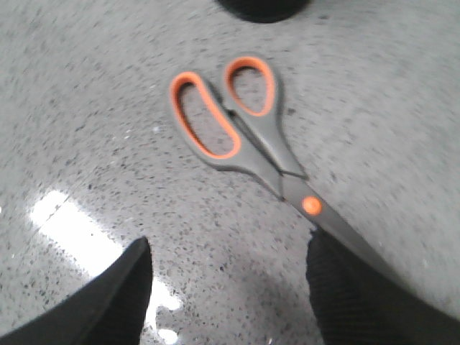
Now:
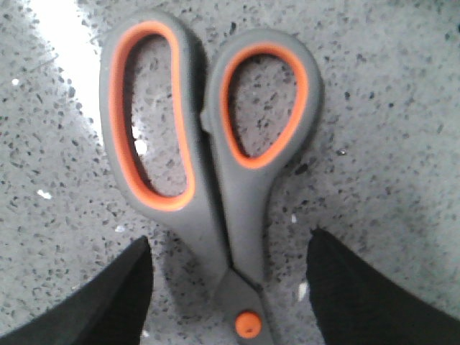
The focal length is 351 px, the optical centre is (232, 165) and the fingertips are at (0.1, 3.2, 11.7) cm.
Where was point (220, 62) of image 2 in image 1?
[221, 77]
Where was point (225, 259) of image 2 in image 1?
[275, 169]
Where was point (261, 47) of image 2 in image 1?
[237, 61]
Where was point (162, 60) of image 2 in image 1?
[193, 95]
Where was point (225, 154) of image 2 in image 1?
[245, 115]
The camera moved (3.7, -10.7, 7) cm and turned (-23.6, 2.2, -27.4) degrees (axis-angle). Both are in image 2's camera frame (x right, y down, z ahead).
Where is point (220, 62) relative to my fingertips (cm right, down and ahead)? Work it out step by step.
In image 1: (221, 77)
Lens distortion: small
With the camera's turn undone = (221, 77) rotated by (23.6, -2.2, 27.4) degrees = (294, -97)
Shift in y = -97 - 62 = -159 px
Pixels from centre = -97 - 165 = -262 px
Depth = (focal length * move down - pixels from centre * move ahead) / shift = (351 * (-10.7) - (-262) * 7) / (-159) = (-3755.7 - (-1834)) / (-159) = -1921.7 / (-159) = 12.1 cm
Right of the camera = (x - centre x) * depth / focal length = (220 - 232) * 12.1 / 351 = -0.4 cm
Down from the camera = (y - centre y) * depth / focal length = (62 - 165) * 12.1 / 351 = -3.6 cm
From the fingertips = (right, down, depth) - fingertips = (-0.4, -3.6, 12.1) - (0.1, 3.2, 11.7) = (-0.5, -6.8, 0.4) cm
Is that point where the fingertips would close? no
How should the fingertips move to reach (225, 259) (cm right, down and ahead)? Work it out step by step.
In image 1: (275, 169)
Lens distortion: small
With the camera's turn undone = (275, 169) rotated by (23.6, -2.2, 27.4) degrees = (293, 41)
Shift in y = 41 - 259 = -218 px
Pixels from centre = 41 - 165 = -124 px
Depth = (focal length * move down - pixels from centre * move ahead) / shift = (351 * (-10.7) - (-124) * 7) / (-218) = (-3755.7 - (-868)) / (-218) = -2887.7 / (-218) = 13.2 cm
Right of the camera = (x - centre x) * depth / focal length = (225 - 232) * 13.2 / 351 = -0.3 cm
Down from the camera = (y - centre y) * depth / focal length = (259 - 165) * 13.2 / 351 = 3.5 cm
From the fingertips = (right, down, depth) - fingertips = (-0.3, 3.5, 13.2) - (0.1, 3.2, 11.7) = (-0.4, 0.3, 1.5) cm
Is that point where the fingertips would close? maybe
